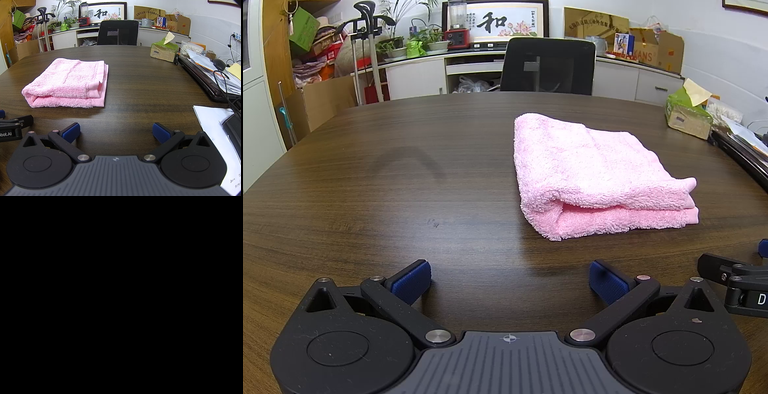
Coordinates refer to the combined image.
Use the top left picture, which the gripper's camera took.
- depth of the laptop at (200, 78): 23 cm
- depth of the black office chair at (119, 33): 97 cm
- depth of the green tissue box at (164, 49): 35 cm
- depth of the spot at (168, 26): 140 cm
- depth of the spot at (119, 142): 14 cm
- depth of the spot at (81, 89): 17 cm
